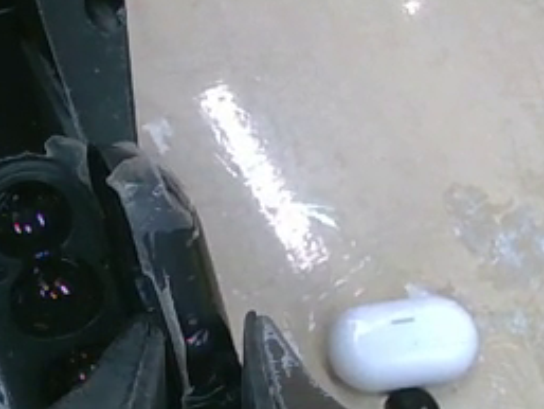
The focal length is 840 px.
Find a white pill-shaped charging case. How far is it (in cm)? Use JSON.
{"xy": [401, 344], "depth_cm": 36.9}
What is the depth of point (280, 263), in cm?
40.9
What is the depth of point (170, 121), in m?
0.437
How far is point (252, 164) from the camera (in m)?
0.426
